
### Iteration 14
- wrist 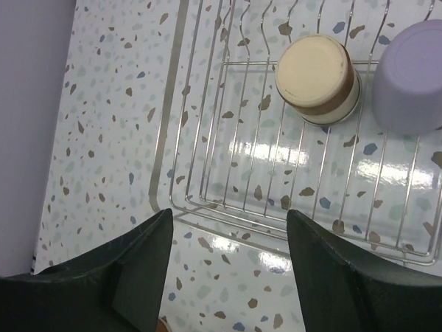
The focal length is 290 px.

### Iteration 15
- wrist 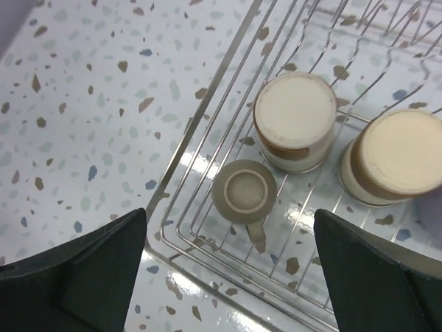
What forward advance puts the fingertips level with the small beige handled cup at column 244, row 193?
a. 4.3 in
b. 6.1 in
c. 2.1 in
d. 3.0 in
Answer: d. 3.0 in
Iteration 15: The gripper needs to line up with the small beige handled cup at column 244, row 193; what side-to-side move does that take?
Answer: 0.5 in right
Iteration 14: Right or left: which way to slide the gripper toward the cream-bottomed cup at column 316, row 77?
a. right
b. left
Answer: a. right
